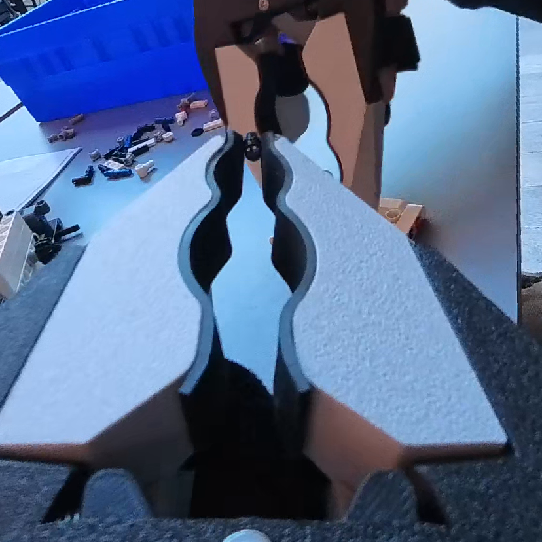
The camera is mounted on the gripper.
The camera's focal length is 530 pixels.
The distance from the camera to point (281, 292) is 25.7 centimetres.
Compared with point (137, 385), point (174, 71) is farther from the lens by 41.2 centimetres.
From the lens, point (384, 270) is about 9.3 centimetres away.
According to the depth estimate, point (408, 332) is 8.2 centimetres from the camera.
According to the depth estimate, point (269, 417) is 21.0 centimetres from the camera.
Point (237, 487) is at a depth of 18.9 centimetres.
